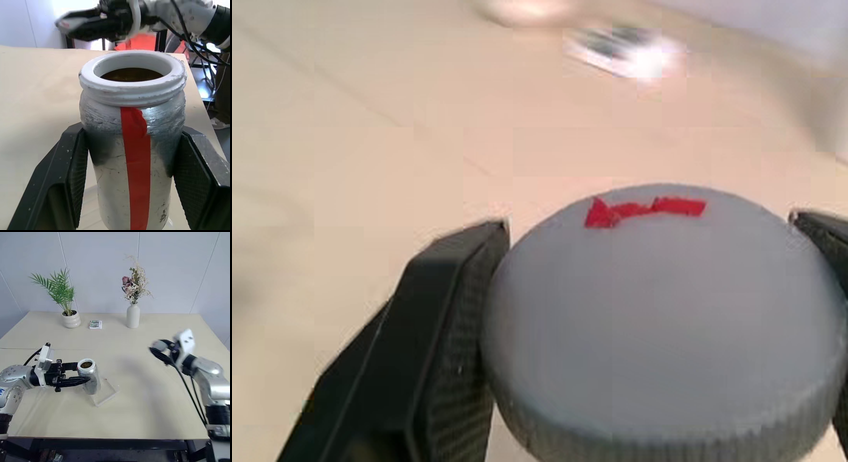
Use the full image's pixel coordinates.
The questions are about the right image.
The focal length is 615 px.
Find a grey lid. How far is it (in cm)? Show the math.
Location: (668, 334)
Opposite edges: (487, 315), (846, 372)
Apparent span = sqrt((846 - 487)**2 + (372 - 315)**2) = 363 px
True span ~ 4.5 cm
Distance = focal length * true span / apparent span = 615 * 4.5 / 363 = 7.6 cm
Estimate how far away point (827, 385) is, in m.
0.069
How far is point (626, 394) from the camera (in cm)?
6.7
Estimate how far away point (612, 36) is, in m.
0.560
